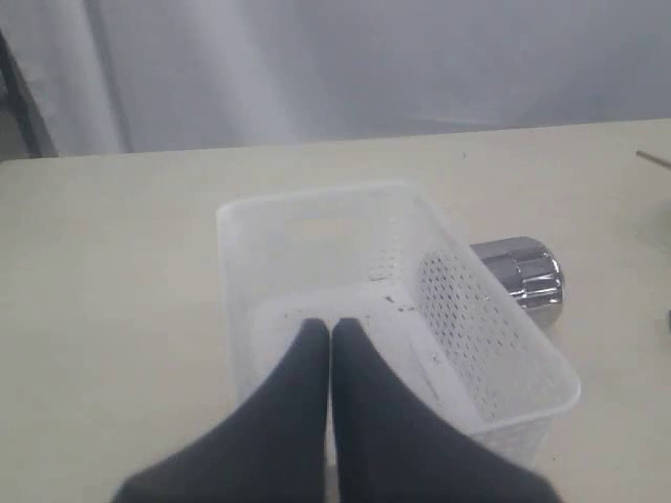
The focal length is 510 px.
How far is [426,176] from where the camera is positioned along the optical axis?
0.596 meters

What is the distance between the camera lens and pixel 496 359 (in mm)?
305

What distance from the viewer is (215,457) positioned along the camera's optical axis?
6.2 centimetres

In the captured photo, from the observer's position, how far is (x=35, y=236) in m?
0.511

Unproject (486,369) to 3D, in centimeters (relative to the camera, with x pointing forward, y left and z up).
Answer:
(31.6, -9.3, -8.6)

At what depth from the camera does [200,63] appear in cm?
68.3

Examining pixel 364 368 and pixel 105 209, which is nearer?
pixel 364 368

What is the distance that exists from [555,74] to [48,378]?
0.759 metres

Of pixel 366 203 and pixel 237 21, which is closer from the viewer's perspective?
pixel 366 203

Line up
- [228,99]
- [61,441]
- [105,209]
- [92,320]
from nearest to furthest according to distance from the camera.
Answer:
[61,441] → [92,320] → [105,209] → [228,99]

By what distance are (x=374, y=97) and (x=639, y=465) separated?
58.6cm

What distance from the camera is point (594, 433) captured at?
1.004 ft

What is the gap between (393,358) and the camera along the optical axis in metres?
0.356

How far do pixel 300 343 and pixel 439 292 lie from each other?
0.923 ft

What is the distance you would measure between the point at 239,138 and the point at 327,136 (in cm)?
13.3

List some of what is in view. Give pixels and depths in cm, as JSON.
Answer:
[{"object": "basket", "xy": [316, 220], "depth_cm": 38.5}]

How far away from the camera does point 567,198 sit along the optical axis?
542mm

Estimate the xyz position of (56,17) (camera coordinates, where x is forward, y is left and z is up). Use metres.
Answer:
(0.625, 0.332, 0.253)
